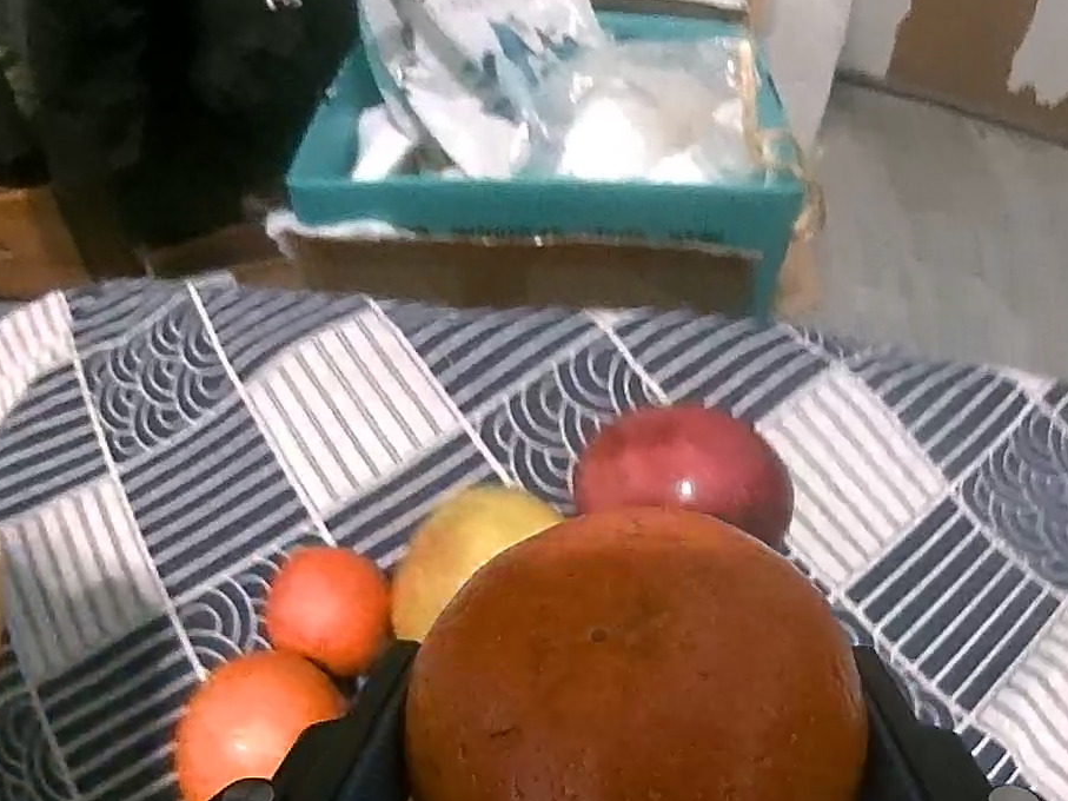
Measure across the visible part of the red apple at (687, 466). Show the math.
True span ≈ 7.1 cm
Opposite edges: (585, 449), (791, 485)
Span in pixels = sqrt((791 - 585)^2 + (485 - 449)^2) = 209 px
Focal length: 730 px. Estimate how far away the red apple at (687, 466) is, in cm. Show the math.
Depth = focal length * true span / span in pixels = 730 * 7.1 / 209 = 24.8 cm
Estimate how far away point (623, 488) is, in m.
0.232
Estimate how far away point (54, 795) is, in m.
0.191
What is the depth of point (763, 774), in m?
0.080
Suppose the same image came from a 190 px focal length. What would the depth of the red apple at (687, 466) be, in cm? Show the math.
Depth = focal length * true span / span in pixels = 190 * 7.1 / 209 = 6.5 cm
